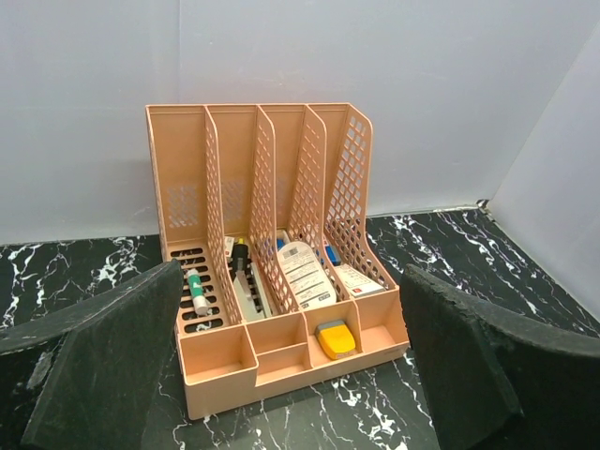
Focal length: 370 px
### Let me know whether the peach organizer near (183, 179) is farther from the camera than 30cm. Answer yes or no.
yes

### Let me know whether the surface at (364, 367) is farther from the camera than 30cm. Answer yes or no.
yes

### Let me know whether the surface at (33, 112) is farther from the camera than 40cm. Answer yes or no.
yes

